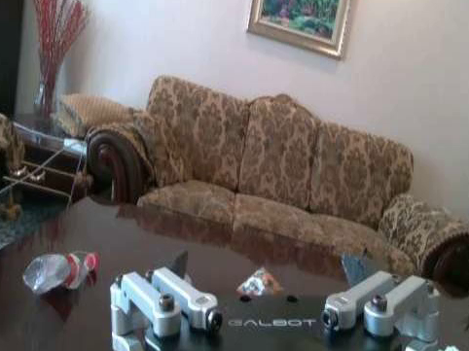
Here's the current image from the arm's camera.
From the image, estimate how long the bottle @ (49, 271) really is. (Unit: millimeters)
184mm
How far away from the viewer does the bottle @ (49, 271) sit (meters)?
0.687m
